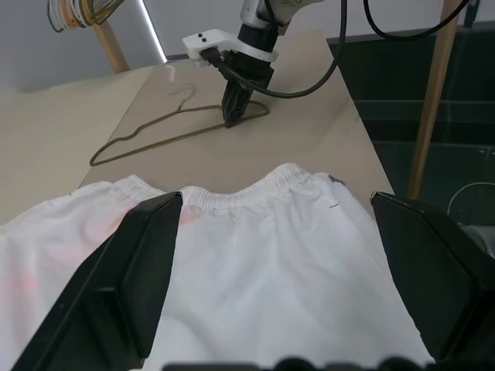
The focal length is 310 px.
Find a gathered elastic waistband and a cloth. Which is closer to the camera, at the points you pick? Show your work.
Gathered elastic waistband: at (288, 175), depth: about 29.8 cm
Cloth: at (281, 273), depth: about 23.7 cm
Comparison: 23.7 < 29.8
Closer: cloth
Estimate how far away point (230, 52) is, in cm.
37.2
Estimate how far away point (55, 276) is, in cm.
28.4
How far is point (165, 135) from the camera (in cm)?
45.2
